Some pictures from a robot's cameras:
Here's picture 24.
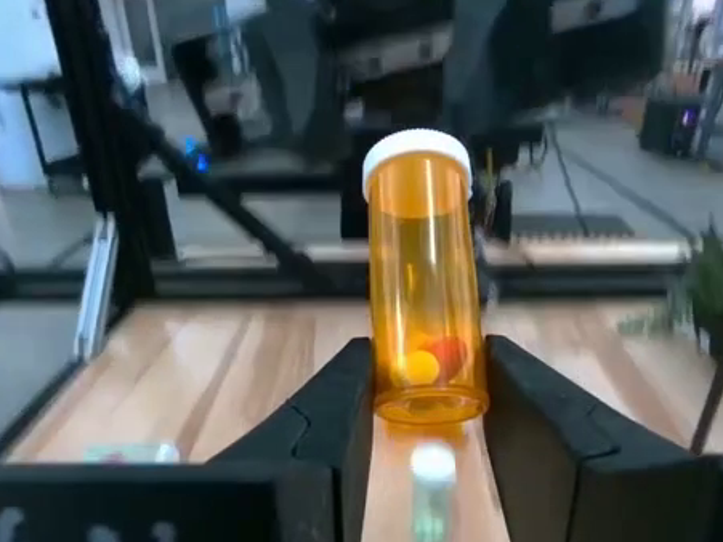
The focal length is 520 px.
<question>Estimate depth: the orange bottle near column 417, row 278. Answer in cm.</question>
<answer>about 10.6 cm</answer>
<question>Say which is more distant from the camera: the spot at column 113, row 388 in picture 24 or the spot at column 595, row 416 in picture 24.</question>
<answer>the spot at column 113, row 388 in picture 24</answer>
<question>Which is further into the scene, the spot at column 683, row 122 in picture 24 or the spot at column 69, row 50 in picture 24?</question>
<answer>the spot at column 683, row 122 in picture 24</answer>
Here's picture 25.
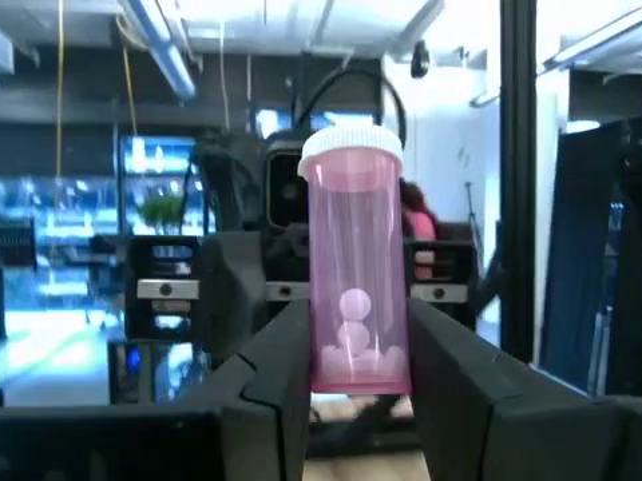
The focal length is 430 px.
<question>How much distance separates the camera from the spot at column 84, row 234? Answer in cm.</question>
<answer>about 394.6 cm</answer>
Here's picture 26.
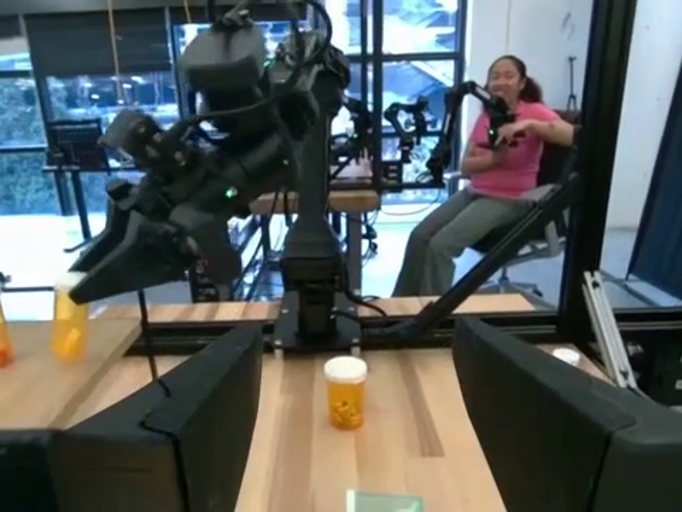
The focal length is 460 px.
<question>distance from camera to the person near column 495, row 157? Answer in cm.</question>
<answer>about 190.1 cm</answer>
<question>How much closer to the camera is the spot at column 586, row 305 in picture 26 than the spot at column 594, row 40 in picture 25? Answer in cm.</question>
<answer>280.2 cm</answer>
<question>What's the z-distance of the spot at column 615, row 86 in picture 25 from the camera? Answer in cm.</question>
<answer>about 492.1 cm</answer>
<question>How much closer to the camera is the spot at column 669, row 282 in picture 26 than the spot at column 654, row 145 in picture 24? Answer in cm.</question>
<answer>175.4 cm</answer>
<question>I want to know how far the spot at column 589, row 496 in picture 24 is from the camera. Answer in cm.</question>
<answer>about 6.0 cm</answer>
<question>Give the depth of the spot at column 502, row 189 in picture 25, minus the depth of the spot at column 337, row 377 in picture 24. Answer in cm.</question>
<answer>48.3 cm</answer>
